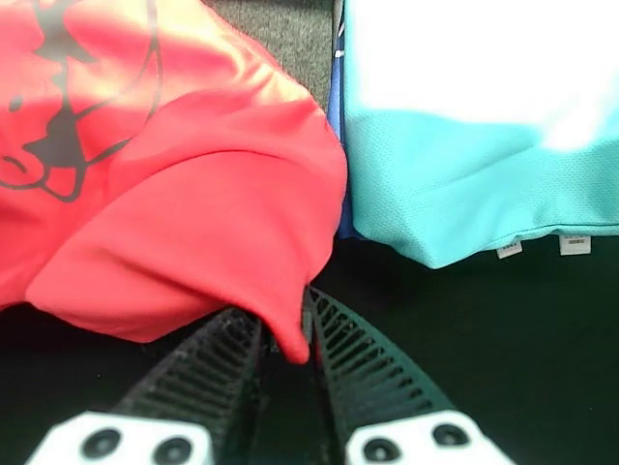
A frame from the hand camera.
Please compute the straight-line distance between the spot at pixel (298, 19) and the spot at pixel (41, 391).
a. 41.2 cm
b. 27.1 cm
b
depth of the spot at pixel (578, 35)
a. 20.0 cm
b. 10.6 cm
a
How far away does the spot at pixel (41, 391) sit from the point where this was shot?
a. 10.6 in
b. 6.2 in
a
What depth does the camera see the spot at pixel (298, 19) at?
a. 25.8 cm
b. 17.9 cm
a
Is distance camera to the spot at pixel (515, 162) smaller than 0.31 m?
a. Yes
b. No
a
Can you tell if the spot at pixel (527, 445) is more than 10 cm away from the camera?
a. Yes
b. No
a
